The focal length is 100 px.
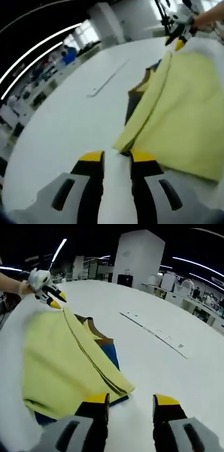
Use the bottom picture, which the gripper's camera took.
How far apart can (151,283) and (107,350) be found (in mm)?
2471

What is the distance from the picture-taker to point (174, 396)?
13.3 cm

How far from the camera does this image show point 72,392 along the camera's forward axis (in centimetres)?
12.6

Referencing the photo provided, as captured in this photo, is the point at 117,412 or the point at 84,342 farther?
the point at 84,342

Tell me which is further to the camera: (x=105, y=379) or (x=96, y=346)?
(x=96, y=346)

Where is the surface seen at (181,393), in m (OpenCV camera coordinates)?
(0.123, 0.098, 0.136)

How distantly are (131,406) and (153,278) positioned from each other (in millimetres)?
2561

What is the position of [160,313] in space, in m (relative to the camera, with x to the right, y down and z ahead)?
(0.234, -0.133, 0.452)

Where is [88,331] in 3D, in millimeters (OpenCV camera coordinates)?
(-62, -22, 261)

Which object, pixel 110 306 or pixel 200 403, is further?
pixel 110 306

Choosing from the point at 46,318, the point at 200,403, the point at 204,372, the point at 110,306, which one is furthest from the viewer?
the point at 110,306

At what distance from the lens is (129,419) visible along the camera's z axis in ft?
0.355

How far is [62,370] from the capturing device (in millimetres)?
153

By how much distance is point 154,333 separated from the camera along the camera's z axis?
29.0 centimetres

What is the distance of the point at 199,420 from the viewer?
85 millimetres

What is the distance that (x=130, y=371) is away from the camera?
0.583 feet

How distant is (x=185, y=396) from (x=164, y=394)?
0.155 ft

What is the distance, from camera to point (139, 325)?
32.5 centimetres

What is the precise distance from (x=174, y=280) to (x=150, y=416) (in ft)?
7.821

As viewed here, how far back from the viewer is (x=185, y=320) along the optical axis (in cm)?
45.8

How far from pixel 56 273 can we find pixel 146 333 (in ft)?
19.467

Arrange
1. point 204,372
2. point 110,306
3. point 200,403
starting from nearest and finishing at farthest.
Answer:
1. point 200,403
2. point 204,372
3. point 110,306

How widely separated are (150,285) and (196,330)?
2169 mm
